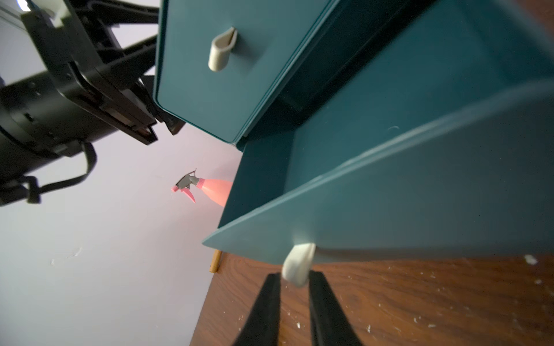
Seen in this image, does the gripper lie right or left of the white tab handle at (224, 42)?
A. right
B. left
A.
Moving left or right — which one takes the gripper away from the drawer at (220, 100)?
A. left
B. right
B.
Does a 5 cm forward stroke of the gripper leave the fingertips short of the drawer at (220, 100)?
A. No
B. Yes
B.
